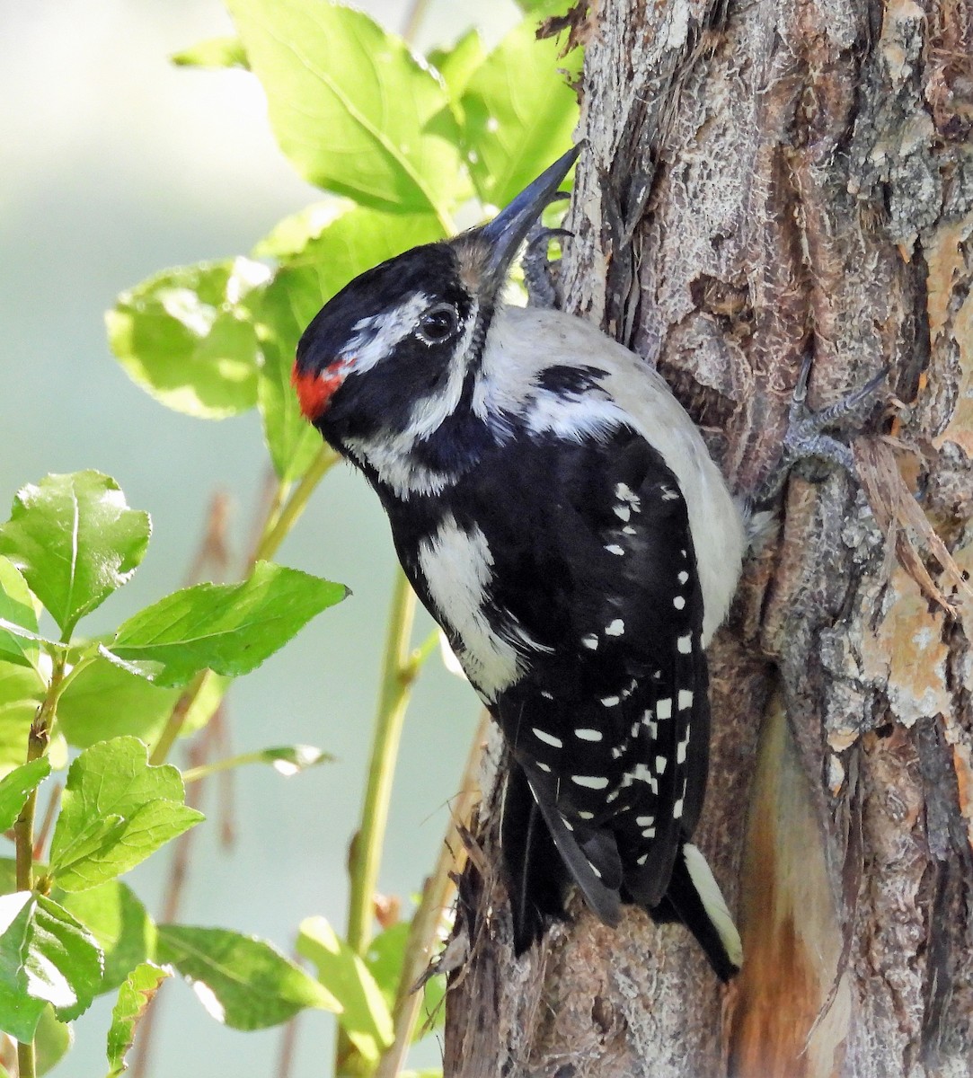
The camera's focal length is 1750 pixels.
What's the depth to the woodpecker? Round it.
Answer: 38 centimeters
What's the depth to pixel x=634, y=764? Round it.
Answer: 39 centimeters
What's the depth to pixel x=529, y=353? Round it.
Answer: 39 centimeters
